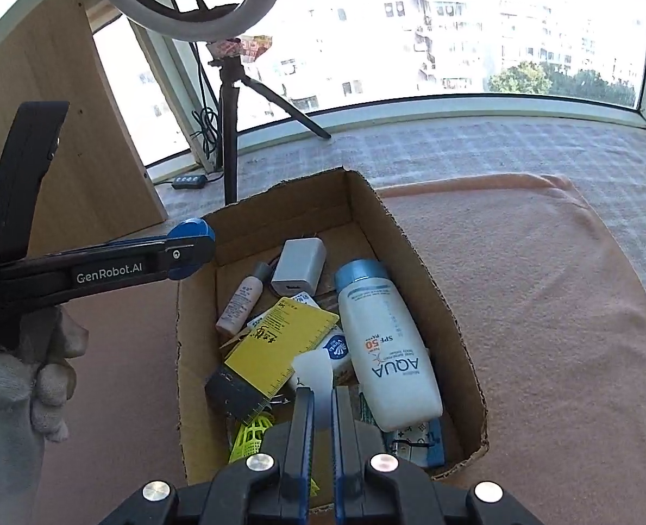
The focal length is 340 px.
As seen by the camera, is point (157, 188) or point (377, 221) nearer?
point (377, 221)

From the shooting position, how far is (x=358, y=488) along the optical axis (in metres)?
0.060

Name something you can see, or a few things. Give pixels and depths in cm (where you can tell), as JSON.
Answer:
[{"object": "white sunscreen bottle", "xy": [383, 347], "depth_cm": 18.4}, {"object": "small tube", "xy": [242, 300], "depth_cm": 26.5}, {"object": "yellow card", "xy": [280, 347], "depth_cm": 21.8}, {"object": "black tripod", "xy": [233, 113], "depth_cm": 36.2}, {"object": "yellow-green shuttlecock", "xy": [252, 436]}, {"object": "wooden panel", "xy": [80, 164], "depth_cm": 36.8}]

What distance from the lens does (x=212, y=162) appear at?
48.5 cm

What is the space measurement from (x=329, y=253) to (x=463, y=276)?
0.121 metres

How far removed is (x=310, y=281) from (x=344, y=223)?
92mm

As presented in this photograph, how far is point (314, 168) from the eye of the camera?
42.8 centimetres

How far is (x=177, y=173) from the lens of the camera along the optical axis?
0.518 meters

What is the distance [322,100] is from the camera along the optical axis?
50.6 centimetres

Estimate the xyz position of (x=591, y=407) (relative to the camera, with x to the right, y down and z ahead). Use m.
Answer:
(0.193, 0.094, 0.165)

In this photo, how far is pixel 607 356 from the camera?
0.184 m

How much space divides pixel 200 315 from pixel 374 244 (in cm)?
15.8

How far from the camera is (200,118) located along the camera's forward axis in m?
0.430

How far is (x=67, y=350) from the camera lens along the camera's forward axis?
14.8cm

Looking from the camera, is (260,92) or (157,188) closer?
(260,92)

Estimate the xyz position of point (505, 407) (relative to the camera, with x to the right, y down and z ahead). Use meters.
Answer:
(0.124, 0.094, 0.187)

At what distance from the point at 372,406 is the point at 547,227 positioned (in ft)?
0.839

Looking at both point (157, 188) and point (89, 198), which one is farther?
point (157, 188)
